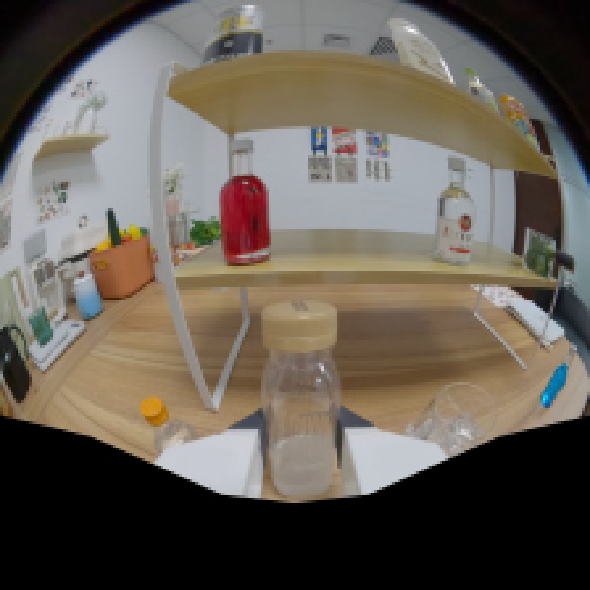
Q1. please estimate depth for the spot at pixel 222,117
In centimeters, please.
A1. 19.4

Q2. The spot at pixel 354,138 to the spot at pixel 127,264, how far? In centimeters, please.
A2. 190.1

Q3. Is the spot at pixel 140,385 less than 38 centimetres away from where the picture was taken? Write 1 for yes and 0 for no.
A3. 1

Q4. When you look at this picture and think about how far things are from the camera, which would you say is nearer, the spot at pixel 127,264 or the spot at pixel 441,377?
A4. spot at pixel 441,377

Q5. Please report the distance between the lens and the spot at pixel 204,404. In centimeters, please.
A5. 23.3

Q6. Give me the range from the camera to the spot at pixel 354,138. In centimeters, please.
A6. 155.9

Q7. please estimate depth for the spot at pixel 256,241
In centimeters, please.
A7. 16.6

